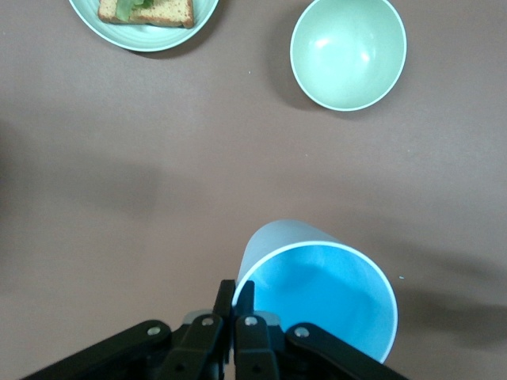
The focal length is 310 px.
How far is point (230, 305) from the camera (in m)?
0.13
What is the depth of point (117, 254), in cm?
46.3
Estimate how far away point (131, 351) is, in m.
0.10
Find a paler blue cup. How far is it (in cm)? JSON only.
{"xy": [312, 279], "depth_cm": 22.5}
